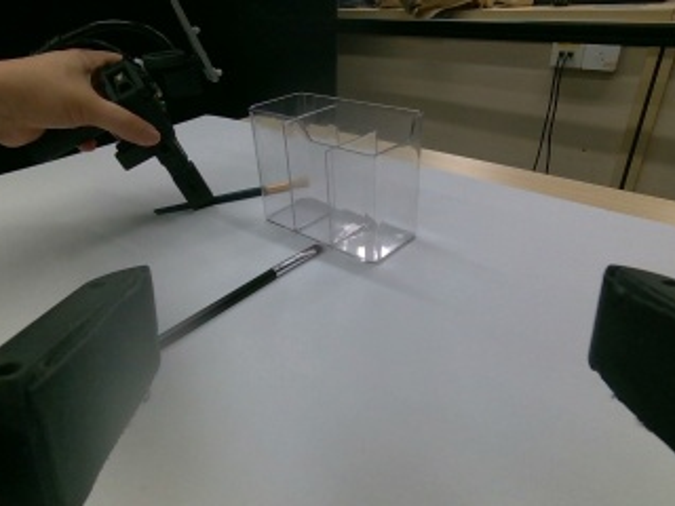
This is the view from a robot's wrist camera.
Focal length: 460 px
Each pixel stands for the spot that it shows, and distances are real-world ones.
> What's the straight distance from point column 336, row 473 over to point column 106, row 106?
305 mm
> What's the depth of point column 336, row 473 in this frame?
201 mm
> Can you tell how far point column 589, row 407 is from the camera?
224 mm
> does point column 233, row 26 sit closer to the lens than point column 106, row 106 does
no
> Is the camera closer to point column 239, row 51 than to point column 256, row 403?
no
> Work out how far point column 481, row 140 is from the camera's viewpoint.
1601 mm
